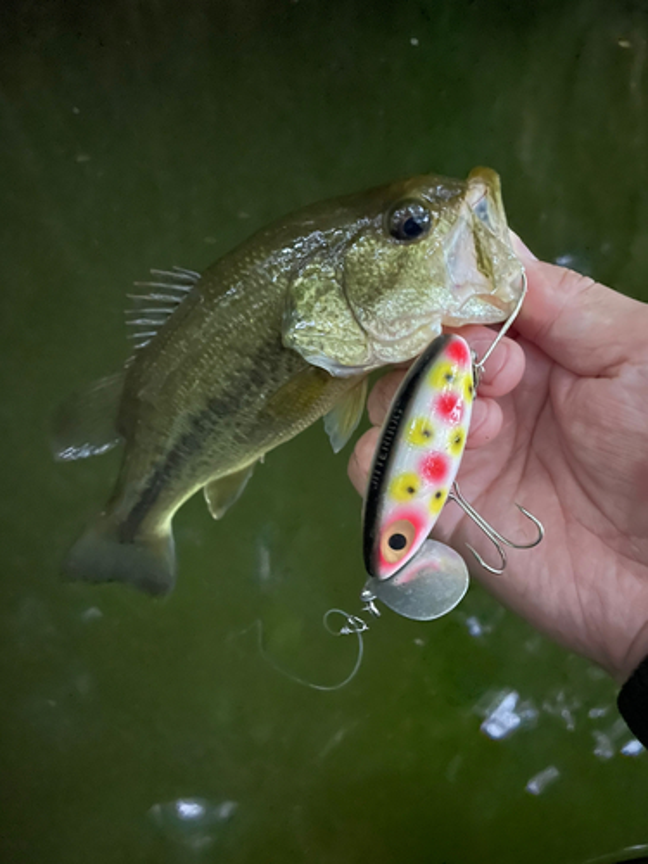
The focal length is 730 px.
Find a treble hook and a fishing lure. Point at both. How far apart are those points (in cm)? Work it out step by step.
Treble hook: pixel (500, 334), depth ~ 18.9 cm
Fishing lure: pixel (422, 495), depth ~ 17.4 cm
Gap across the image ~ 4.6 cm
Depth gap = 18.9 - 17.4 = 1.5 cm
Total distance = sqrt(gap across the image**2 + depth gap**2) = sqrt(4.6**2 + 1.5**2) = 4.8 cm
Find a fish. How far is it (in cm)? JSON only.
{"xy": [279, 351], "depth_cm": 21.2}
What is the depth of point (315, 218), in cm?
20.8
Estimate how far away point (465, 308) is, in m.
0.195
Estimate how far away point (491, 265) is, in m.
0.192
